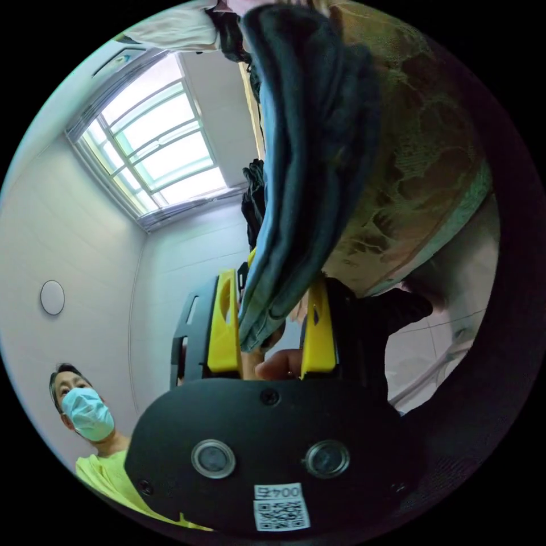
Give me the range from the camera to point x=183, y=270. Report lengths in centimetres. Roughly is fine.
256
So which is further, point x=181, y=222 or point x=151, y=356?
point x=181, y=222
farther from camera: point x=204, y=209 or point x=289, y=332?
point x=204, y=209
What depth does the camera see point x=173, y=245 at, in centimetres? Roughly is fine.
280
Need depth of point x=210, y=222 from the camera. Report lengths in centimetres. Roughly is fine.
284
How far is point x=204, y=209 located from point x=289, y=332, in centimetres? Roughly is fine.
287
